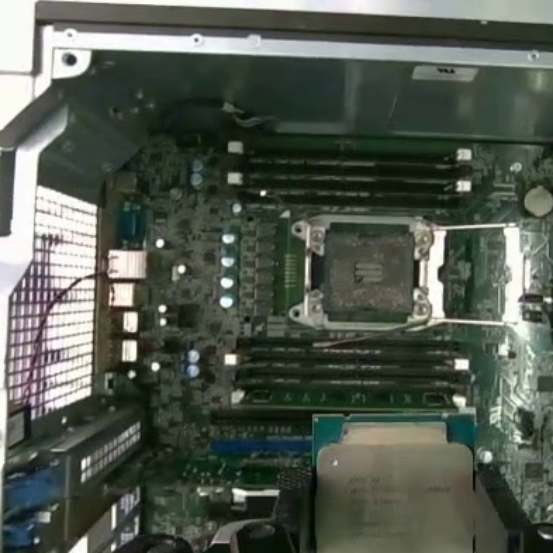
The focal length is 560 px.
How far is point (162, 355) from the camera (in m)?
0.362
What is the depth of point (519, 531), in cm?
11.4
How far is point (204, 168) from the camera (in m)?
0.368
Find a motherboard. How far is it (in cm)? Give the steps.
Position in the image: (329, 275)
Endpoints: (111, 342), (549, 328)
Size in the image = sqrt((549 - 111)^2 + (342 - 328)^2) = 438 px
Physical size ≈ 28.5 cm
Distance = focal length * physical size / size in the image = 560 * 28.5 / 438 = 36.4 cm
